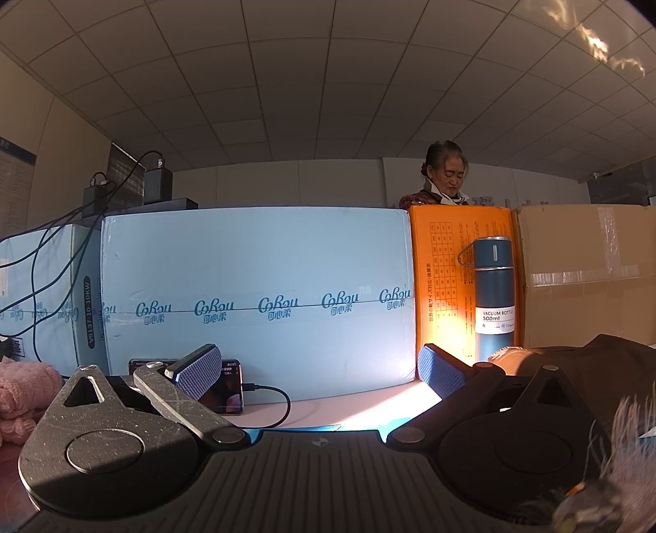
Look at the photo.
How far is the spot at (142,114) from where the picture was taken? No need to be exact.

About 243 cm

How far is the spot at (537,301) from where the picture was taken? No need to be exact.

About 42 cm

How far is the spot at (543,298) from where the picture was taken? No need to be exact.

About 41 cm

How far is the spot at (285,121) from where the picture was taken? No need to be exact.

About 303 cm

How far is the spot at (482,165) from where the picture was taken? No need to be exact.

About 413 cm

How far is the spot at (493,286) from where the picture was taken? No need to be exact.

About 40 cm

